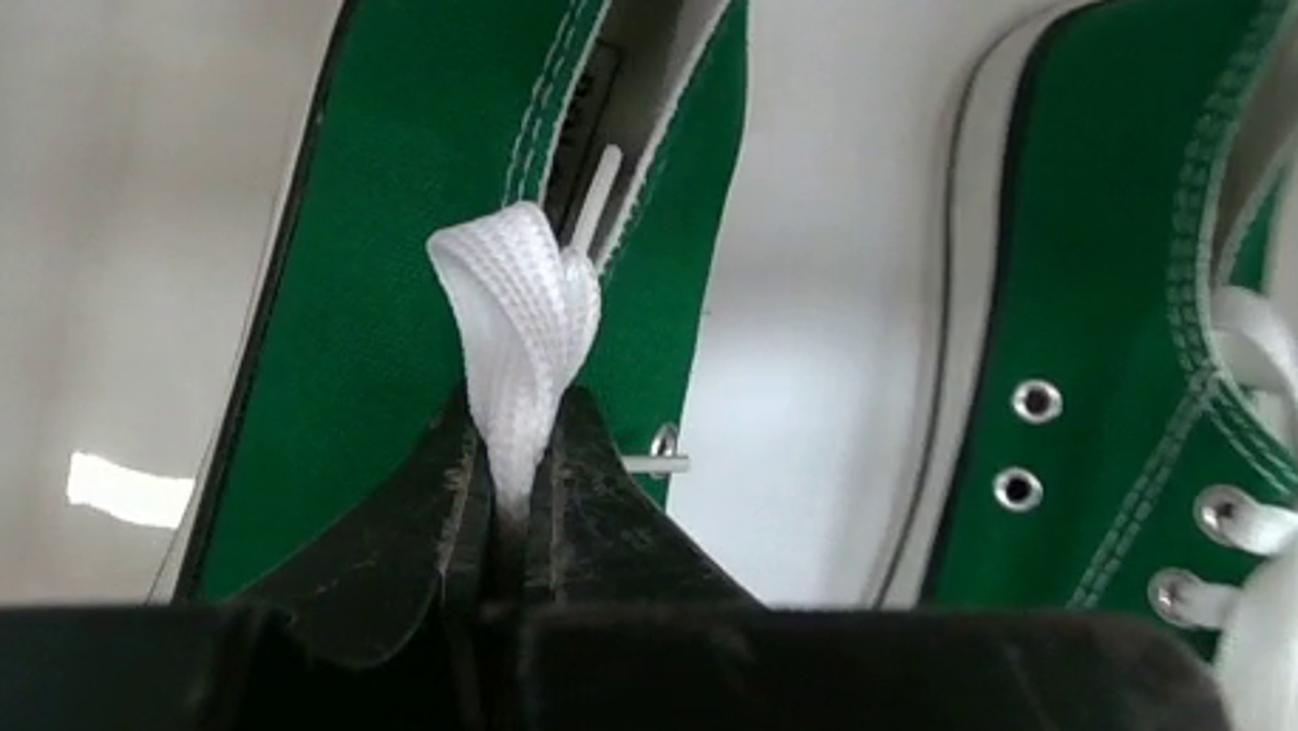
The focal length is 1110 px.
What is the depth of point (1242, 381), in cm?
18.0
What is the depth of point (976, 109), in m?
0.241
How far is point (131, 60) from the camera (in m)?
0.214
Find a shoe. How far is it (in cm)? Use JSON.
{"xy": [542, 15], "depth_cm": 13.1}
